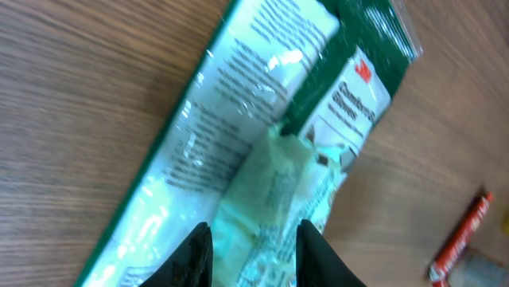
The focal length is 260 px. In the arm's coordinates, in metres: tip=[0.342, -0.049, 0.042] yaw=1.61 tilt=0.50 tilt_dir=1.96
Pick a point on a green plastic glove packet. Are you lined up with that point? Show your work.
Green plastic glove packet: at (285, 44)
Spot straight below the gripper: (212, 185)
Offset right in the image ≈ 0.039 m
Offset up in the image ≈ 0.071 m
Image right, in the arm's axes = (cos(yaw), sin(yaw)) = (cos(1.61), sin(1.61)) = (-0.039, 0.999)
Image up, in the arm's axes = (-sin(yaw), cos(yaw)) = (-0.999, -0.039)
Move = offset right × image right + offset up × image up = 0.039 × (-0.039, 0.999) + 0.071 × (-0.999, -0.039) = (-0.072, 0.036) m
Target = tip + move = (0.342, -0.049) + (-0.072, 0.036) = (0.270, -0.013) m
Length of the move = √((-0.072)² + 0.036²) = 0.080 m
Lined up (within 0.02 m)? 0.080 ≥ 0.02, so no
